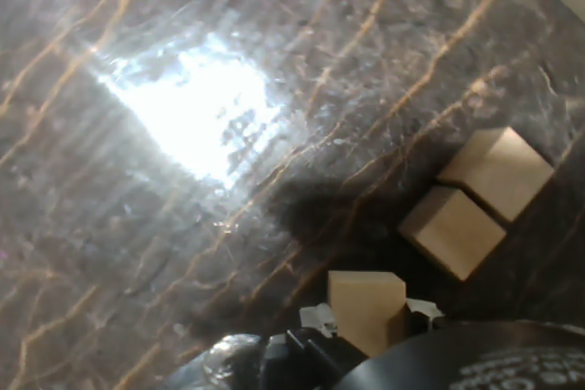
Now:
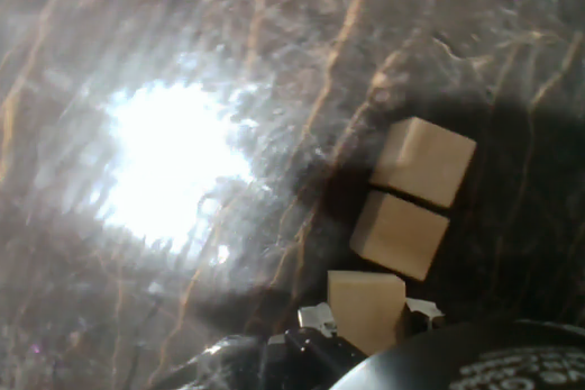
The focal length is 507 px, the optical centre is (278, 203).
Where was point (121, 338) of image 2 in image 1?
[155, 243]
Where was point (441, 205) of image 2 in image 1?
[505, 217]
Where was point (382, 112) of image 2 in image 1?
[470, 117]
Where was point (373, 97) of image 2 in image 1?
[467, 100]
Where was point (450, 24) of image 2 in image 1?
[559, 59]
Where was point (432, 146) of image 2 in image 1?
[517, 158]
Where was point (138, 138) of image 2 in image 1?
[238, 60]
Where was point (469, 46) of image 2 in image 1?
[568, 86]
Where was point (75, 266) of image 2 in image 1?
[137, 159]
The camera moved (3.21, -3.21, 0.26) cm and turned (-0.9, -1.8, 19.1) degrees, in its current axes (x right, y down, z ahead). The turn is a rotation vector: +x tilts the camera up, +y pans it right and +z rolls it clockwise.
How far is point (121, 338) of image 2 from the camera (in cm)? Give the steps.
In image 1: (155, 243)
Lens distortion: small
Corrected for the turn = (155, 243) rotated by (0.9, 1.8, -19.1) degrees = (190, 270)
Disparity in x = 190 − 121 = 69 px
Pixels from centre = 190 − 278 = -88 px
Depth = (focal length × move right − pixels from centre × move ahead) / disparity = (507 × 3.21 − (-88) × 0.26) / 69 = (1627.47 − (-22.88)) / 69 = 1650.35 / 69 = 23.9 cm
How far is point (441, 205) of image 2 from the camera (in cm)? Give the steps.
In image 1: (505, 217)
Lens distortion: small
Corrected for the turn = (505, 217) rotated by (0.9, 1.8, -19.1) degrees = (515, 130)
Disparity in y = 130 − 205 = -75 px
Pixels from centre = 130 − 203 = -73 px
Depth = (focal length × move down − pixels from centre × move ahead) / disparity = (507 × (-3.21) − (-73) × 0.26) / (-75) = (-1627.47 − (-18.98)) / (-75) = -1608.49 / (-75) = 21.4 cm
